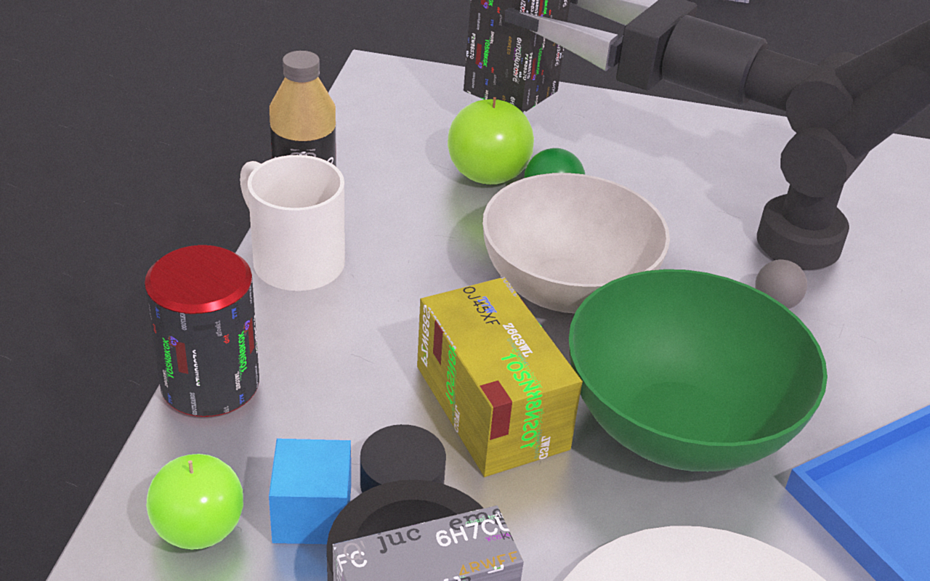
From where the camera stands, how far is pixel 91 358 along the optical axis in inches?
76.20

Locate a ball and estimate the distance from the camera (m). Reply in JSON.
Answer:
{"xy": [782, 282], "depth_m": 0.986}

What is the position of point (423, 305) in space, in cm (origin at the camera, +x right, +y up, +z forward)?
(-3.1, -1.1, 88.6)

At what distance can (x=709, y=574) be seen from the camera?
2.582 feet

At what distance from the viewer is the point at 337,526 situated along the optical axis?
750mm

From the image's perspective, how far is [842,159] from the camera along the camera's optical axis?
0.98 m

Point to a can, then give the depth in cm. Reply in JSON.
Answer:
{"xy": [203, 330], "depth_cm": 82.1}

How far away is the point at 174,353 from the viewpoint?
2.750ft

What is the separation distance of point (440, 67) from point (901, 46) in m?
0.52

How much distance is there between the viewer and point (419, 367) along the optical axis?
92.9cm

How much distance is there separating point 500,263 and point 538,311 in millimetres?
65

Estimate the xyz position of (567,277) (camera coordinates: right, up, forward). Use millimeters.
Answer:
(89, 11, 1025)

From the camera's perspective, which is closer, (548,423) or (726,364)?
(548,423)

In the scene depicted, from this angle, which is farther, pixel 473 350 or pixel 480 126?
pixel 480 126

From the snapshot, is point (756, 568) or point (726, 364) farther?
point (726, 364)

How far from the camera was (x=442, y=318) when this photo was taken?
87.1cm

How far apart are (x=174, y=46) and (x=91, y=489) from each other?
1318mm

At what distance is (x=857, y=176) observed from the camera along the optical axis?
1181mm

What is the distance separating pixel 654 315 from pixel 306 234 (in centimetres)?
28.7
